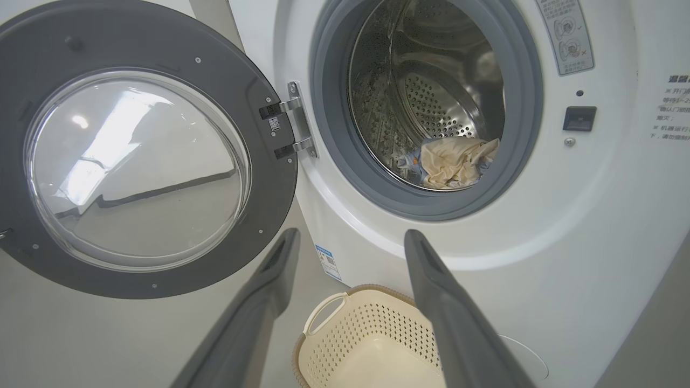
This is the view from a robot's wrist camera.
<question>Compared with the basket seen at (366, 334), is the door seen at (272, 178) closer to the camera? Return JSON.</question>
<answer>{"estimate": true}</answer>
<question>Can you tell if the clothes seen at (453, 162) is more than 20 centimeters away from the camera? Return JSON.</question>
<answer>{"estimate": true}</answer>
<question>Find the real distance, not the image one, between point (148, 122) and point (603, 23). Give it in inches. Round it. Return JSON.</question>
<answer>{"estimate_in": 19}</answer>
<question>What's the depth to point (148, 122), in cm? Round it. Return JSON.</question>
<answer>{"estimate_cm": 34}</answer>
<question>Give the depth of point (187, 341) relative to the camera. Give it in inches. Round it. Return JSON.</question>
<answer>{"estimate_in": 26}</answer>
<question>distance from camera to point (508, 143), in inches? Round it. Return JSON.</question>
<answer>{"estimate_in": 10}</answer>
